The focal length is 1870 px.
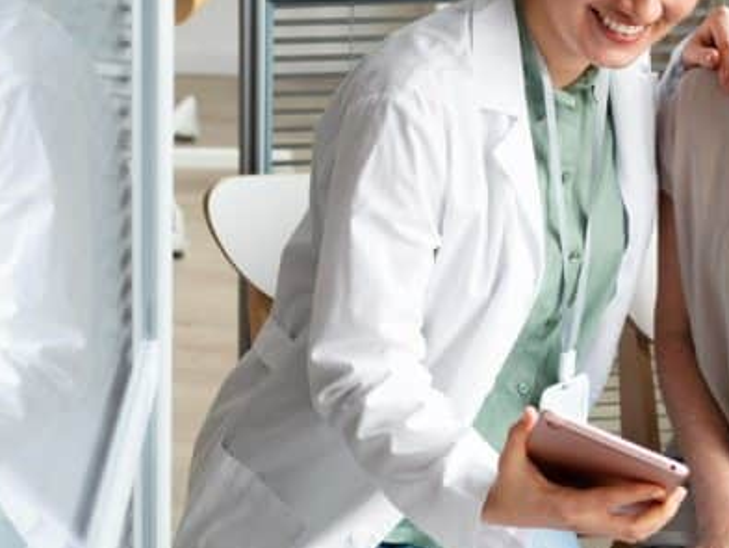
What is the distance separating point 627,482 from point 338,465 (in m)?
0.42

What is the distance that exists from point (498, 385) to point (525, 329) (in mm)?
67

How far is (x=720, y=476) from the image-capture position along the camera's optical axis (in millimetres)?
2136

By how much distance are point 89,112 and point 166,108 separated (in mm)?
283

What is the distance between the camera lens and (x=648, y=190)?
208cm

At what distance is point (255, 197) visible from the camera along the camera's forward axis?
237cm

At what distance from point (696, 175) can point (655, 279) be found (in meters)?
0.18

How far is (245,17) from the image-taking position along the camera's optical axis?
258 cm

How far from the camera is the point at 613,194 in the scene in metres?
2.06

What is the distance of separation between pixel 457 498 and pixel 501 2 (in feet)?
1.76

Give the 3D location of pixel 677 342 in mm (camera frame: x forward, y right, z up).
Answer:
(2206, 364, -79)

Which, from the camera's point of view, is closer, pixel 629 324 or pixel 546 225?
pixel 546 225

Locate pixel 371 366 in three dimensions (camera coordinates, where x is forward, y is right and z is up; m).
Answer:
(1.85, 0.01, -0.09)

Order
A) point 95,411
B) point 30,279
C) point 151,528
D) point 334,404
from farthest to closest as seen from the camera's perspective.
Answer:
point 334,404, point 151,528, point 95,411, point 30,279

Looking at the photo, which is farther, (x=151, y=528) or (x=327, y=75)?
(x=327, y=75)

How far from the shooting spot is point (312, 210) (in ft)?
6.63

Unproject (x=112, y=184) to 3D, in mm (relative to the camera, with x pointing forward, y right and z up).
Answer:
(1263, -171, 60)

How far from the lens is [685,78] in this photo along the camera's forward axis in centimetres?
211

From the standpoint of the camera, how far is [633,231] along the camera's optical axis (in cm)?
208

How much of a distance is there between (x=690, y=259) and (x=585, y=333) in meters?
0.16

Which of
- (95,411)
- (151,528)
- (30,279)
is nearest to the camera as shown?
(30,279)

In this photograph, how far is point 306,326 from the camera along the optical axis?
203 centimetres

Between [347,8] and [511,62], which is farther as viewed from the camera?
[347,8]
